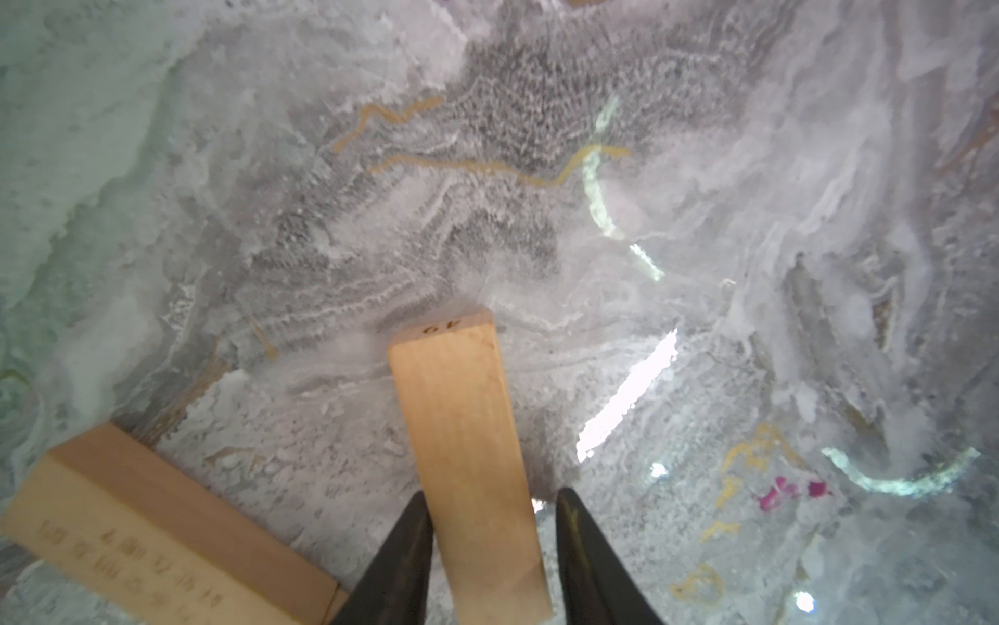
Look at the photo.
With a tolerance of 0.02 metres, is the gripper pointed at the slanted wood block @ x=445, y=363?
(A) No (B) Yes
(A)
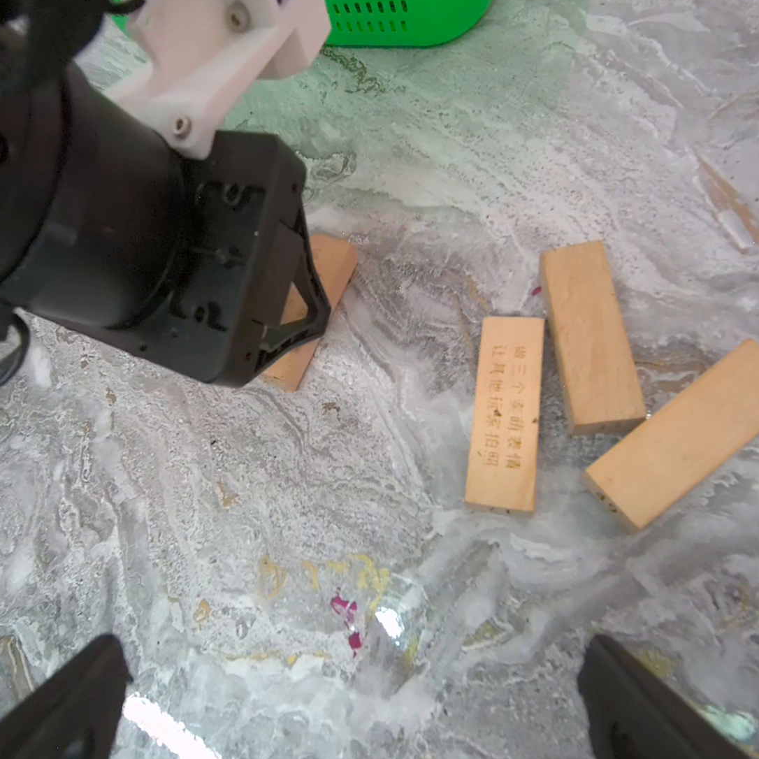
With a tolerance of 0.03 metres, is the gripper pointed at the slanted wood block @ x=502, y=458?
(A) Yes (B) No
(B)
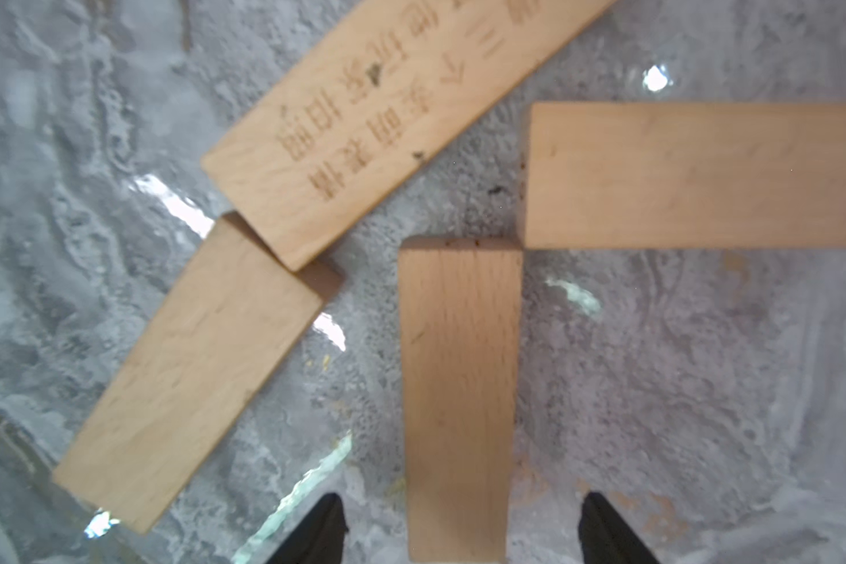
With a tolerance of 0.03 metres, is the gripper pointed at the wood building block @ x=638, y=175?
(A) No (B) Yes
(A)
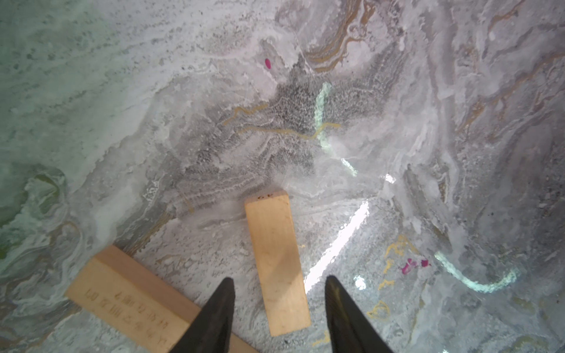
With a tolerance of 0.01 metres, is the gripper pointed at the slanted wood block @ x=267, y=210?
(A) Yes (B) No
(B)
